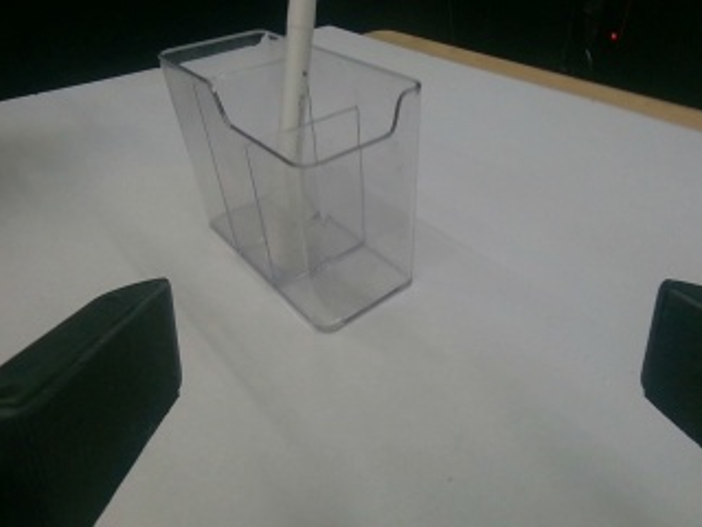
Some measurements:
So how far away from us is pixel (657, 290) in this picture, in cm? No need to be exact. 24 centimeters
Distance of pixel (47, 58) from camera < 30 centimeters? no
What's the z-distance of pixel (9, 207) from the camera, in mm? 325 millimeters
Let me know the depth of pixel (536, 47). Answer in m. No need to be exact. 1.58 meters
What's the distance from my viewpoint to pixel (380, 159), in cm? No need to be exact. 19 centimeters
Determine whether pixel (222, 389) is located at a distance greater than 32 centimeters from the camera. no
